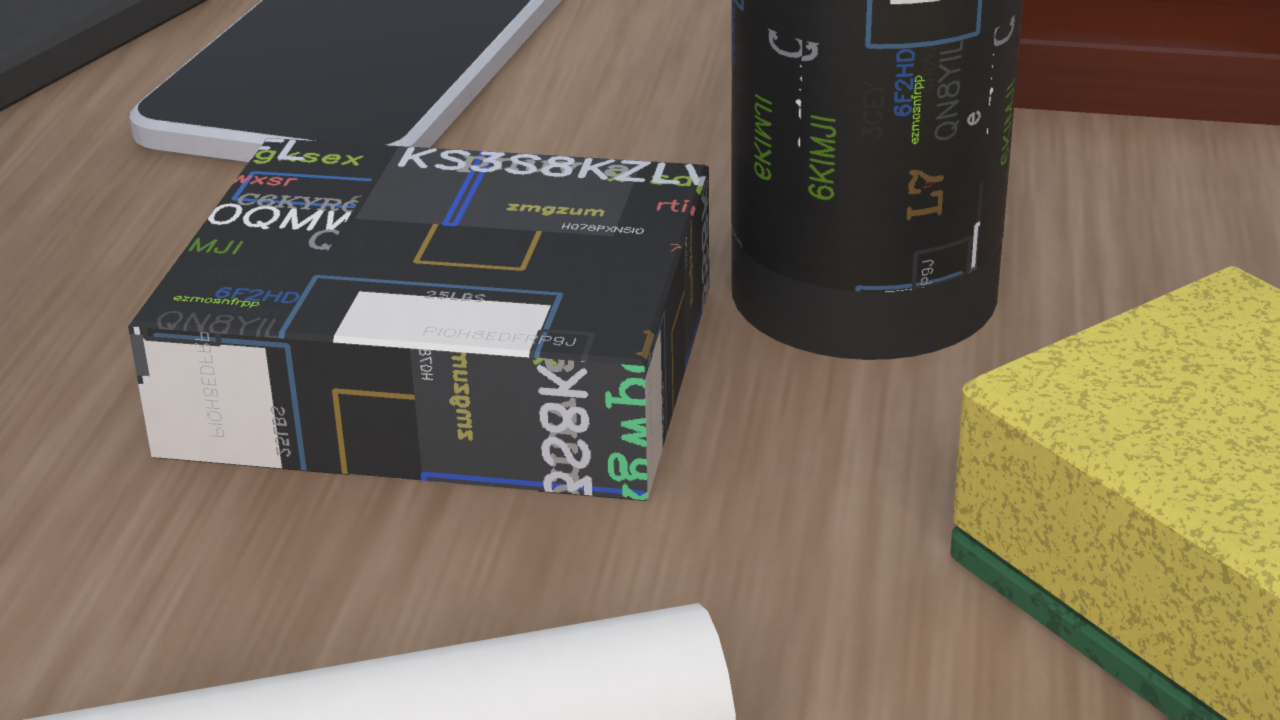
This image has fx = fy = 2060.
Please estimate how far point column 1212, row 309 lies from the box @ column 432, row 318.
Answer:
Roughly 12.9 cm.
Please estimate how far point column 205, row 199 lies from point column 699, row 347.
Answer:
Roughly 12.5 cm.
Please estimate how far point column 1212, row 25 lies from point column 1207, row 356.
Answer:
Roughly 21.2 cm.
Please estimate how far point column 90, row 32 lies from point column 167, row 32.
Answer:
Roughly 2.6 cm.
